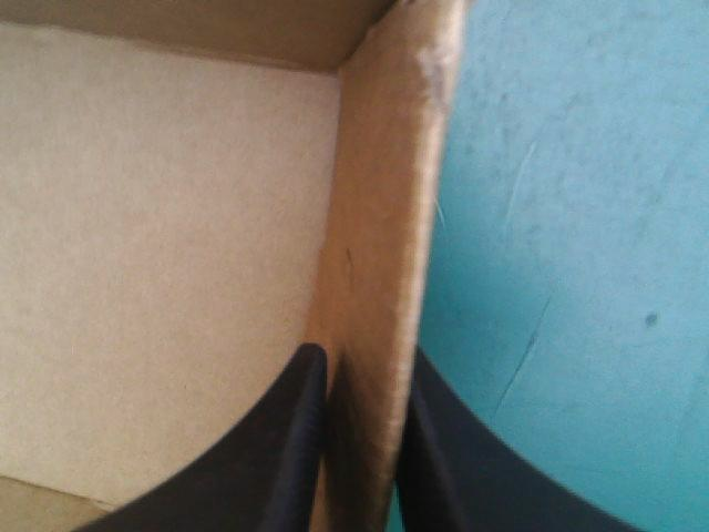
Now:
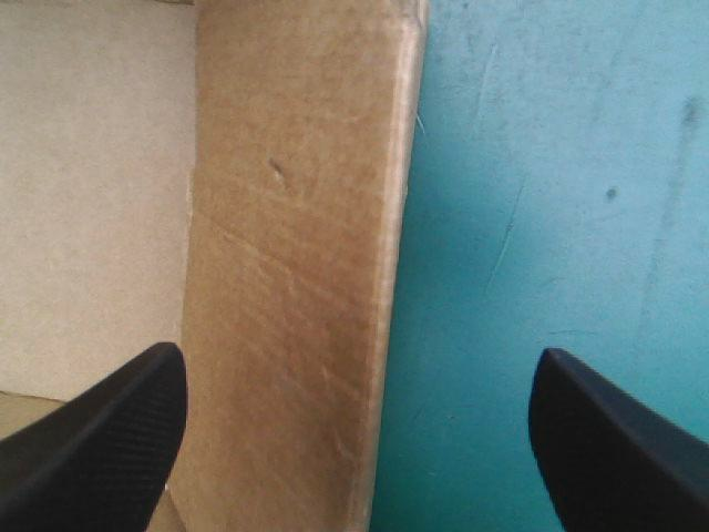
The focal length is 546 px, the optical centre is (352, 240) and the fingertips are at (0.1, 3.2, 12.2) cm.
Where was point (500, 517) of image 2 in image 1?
out of view
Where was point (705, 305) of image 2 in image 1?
out of view
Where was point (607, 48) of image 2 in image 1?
[660, 160]
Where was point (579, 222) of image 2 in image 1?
[612, 345]
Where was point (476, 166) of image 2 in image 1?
[500, 270]
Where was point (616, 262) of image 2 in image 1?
[650, 395]
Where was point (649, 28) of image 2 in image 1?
[708, 145]
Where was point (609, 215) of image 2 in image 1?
[647, 342]
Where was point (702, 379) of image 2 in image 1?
out of view
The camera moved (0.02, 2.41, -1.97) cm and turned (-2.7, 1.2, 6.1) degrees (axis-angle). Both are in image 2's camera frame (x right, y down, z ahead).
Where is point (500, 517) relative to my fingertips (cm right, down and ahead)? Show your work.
Same point in image 1: out of view, so can't triangulate
Depth ≈ 22.9 cm
Right of the camera ≈ 6.1 cm
Down from the camera ≈ 11.5 cm
Offset = (right, down, depth) − fingertips = (6.1, 11.5, 22.9) − (0.1, 3.2, 12.2) = (6.0, 8.3, 10.7) cm
Is that point where the fingertips would close? no
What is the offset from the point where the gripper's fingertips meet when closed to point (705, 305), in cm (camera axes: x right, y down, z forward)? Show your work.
Same point in image 1: out of view, so can't triangulate
Depth ≈ 20.4 cm
Right of the camera ≈ 13.0 cm
Down from the camera ≈ 2.4 cm
Offset = (right, down, depth) − fingertips = (13.0, 2.4, 20.4) − (0.1, 3.2, 12.2) = (12.9, -0.8, 8.2) cm
Is that point where the fingertips would close? no
